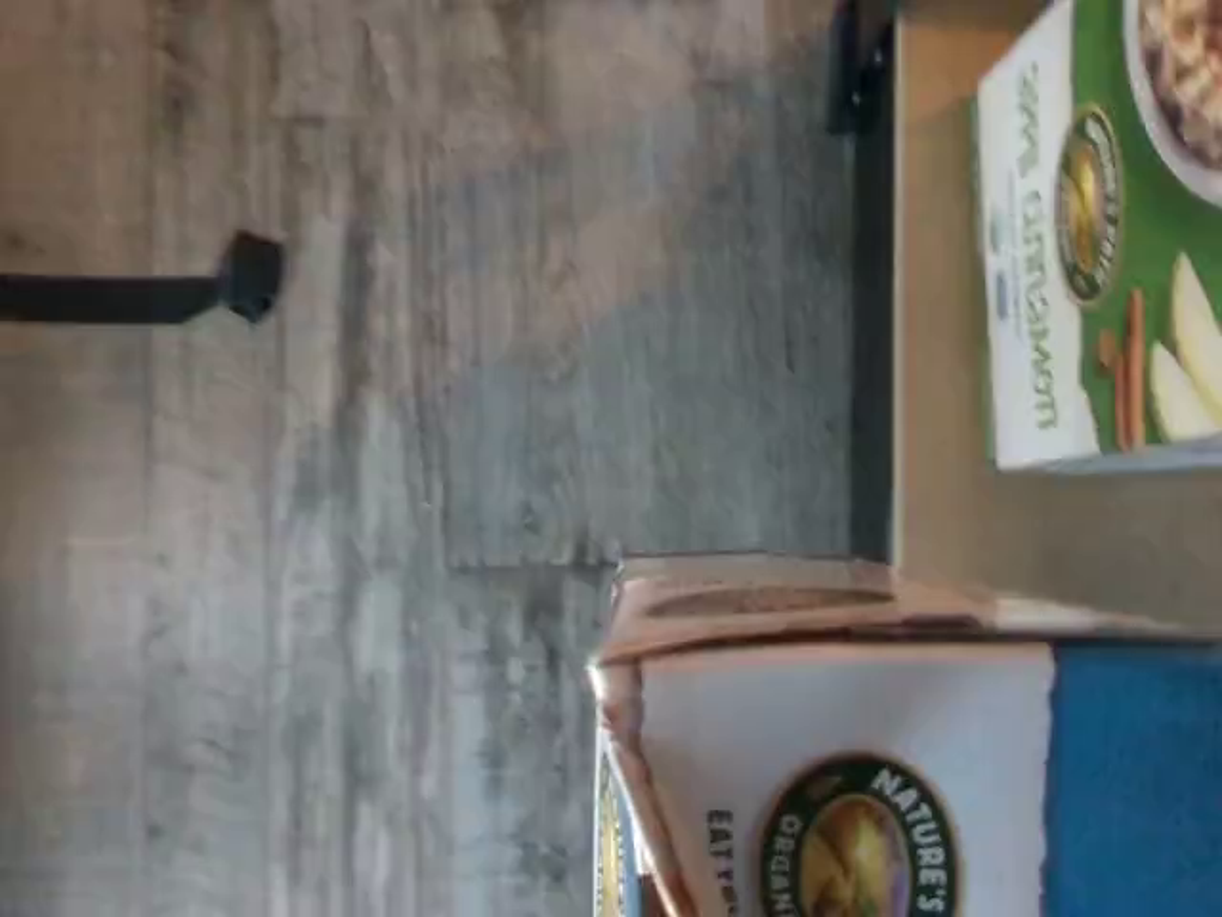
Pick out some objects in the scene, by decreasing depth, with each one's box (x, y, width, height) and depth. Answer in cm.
- black metal leg: [0, 231, 284, 94], 45.8 cm
- black metal leg: [829, 0, 65, 134], 41.4 cm
- green oatmeal box: [974, 0, 248, 472], 28.8 cm

